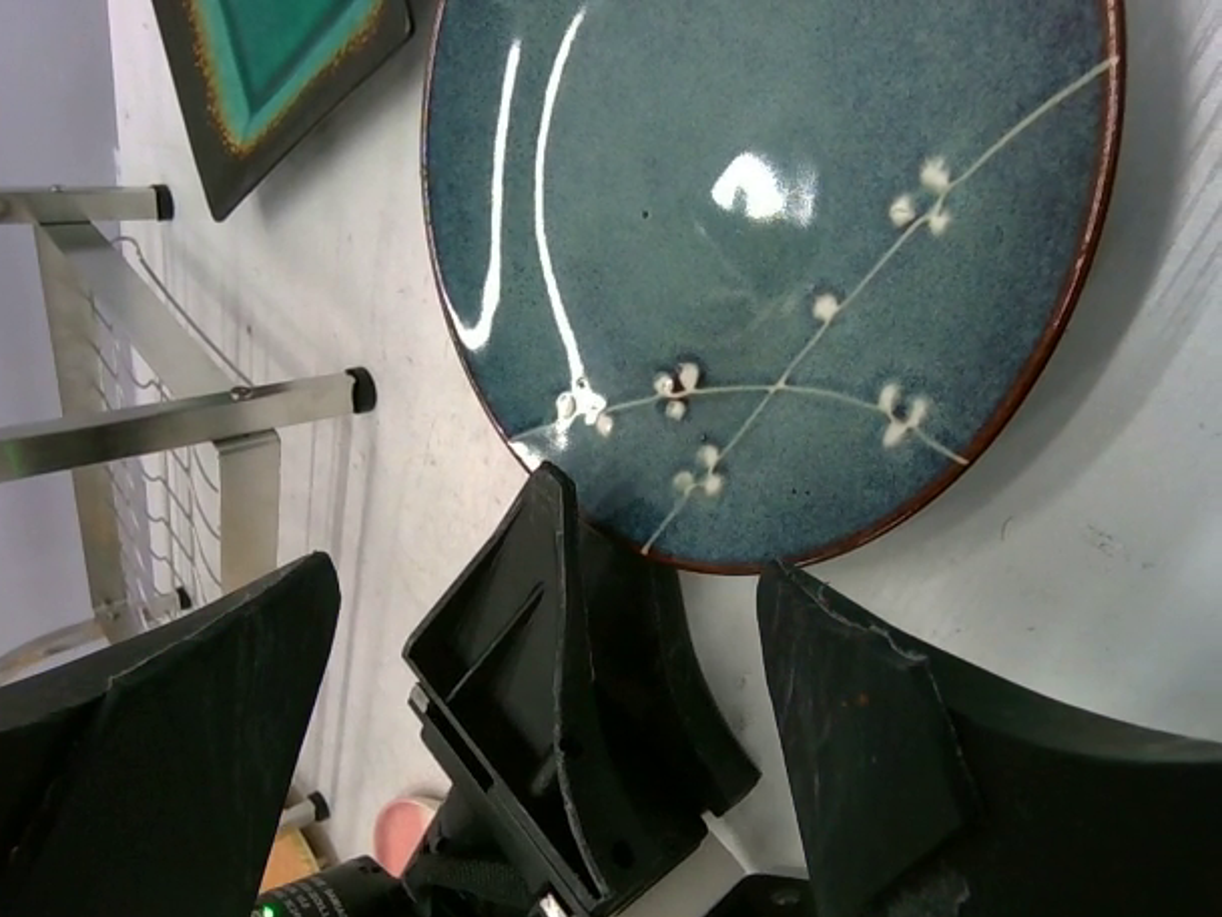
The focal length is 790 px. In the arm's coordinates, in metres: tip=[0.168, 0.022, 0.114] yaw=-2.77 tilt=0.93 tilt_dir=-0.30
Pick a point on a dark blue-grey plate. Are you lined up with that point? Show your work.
Dark blue-grey plate: at (765, 245)
Where the gripper would land, going straight down: (801, 474)
Offset right in the image ≈ -0.024 m
Offset up in the image ≈ 0.055 m
Image right, in the arm's axes = (cos(yaw), sin(yaw)) = (cos(-2.77), sin(-2.77)) = (-0.932, -0.363)
Image up, in the arm's axes = (-sin(yaw), cos(yaw)) = (0.363, -0.932)
Move = offset right * image right + offset up * image up = -0.024 * (-0.932, -0.363) + 0.055 * (0.363, -0.932) = (0.042, -0.043) m
Target = tip + move = (0.168, 0.022) + (0.042, -0.043) = (0.210, -0.021) m
Length of the move = sqrt(0.042^2 + (-0.043)^2) = 0.060 m
Lined up (within 0.02 m)? 0.060 >= 0.02, so no
